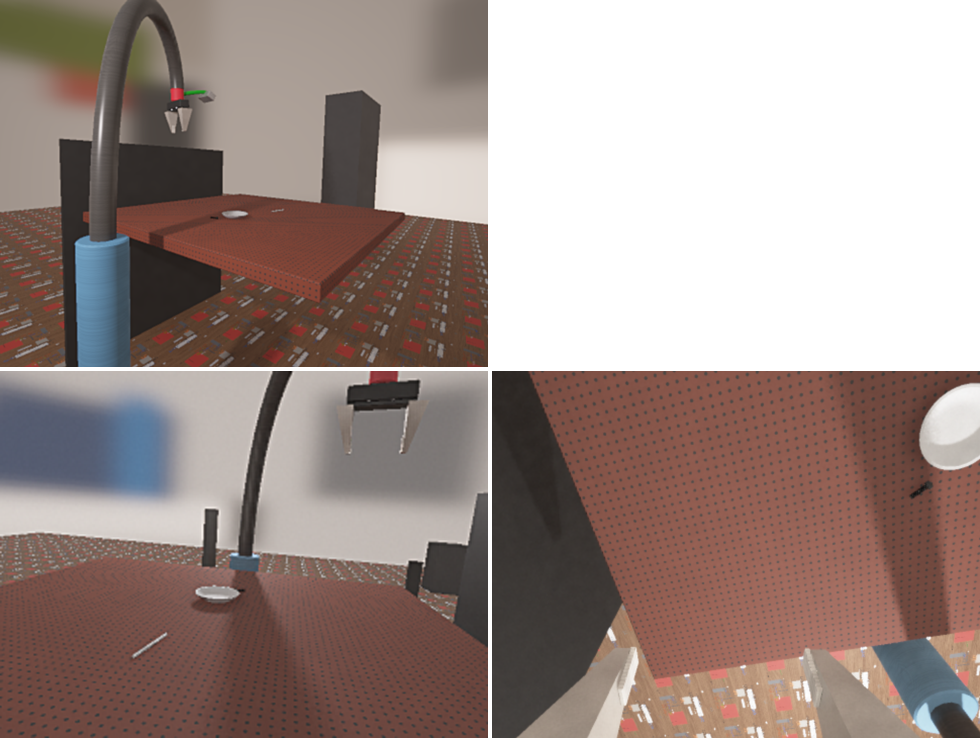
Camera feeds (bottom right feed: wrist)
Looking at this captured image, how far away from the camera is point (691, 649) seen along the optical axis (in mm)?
486

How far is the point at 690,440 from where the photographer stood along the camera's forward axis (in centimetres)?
37.4

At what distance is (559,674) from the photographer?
1.632 ft

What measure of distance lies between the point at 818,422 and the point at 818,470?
1.87 inches

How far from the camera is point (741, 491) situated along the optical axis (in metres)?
0.398

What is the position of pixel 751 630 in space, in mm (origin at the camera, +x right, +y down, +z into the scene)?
(20, 105, 474)

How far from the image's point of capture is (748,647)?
486mm

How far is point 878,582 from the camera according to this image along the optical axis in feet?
1.470

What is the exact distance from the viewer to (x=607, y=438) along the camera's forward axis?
14.62 inches

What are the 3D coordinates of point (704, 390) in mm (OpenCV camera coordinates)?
(-32, -162, 356)

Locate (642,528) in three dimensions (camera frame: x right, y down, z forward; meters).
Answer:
(-0.111, -0.031, 0.412)

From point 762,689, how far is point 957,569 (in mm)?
1022

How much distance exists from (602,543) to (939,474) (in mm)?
389

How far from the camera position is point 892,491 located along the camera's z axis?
402 mm

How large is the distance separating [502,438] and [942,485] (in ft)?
1.877

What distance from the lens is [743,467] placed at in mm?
387

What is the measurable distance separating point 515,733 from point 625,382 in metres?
0.417
